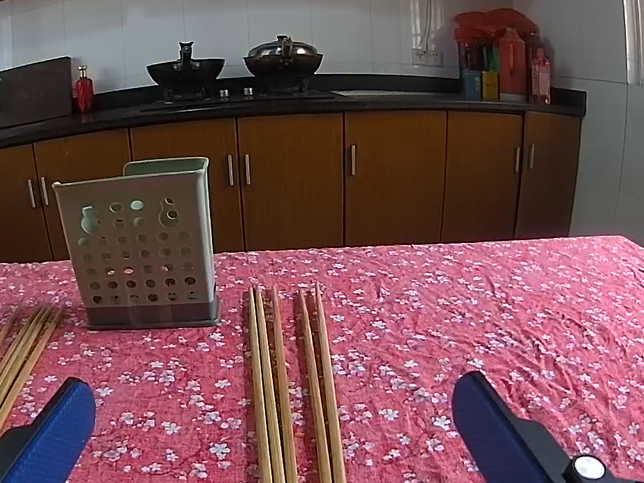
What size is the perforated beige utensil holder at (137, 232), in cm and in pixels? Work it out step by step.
Actual span ≈ 15.1 cm
Edge pixels: (129, 162), (142, 327)
Apparent span = √((142 - 129)² + (327 - 162)²) = 166 px
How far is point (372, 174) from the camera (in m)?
1.50
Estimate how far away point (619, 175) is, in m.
1.33
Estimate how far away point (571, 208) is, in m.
1.65
